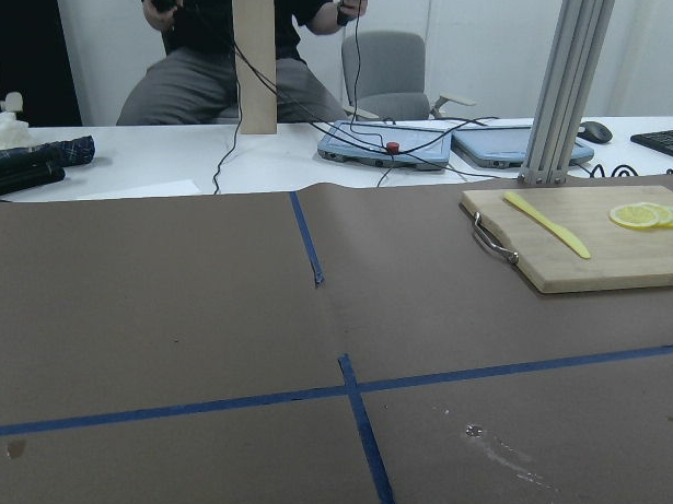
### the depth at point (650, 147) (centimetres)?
133.6 cm

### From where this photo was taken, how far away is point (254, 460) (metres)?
0.351 m

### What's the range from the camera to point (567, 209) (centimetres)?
68.9 cm

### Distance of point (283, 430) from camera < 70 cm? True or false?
true

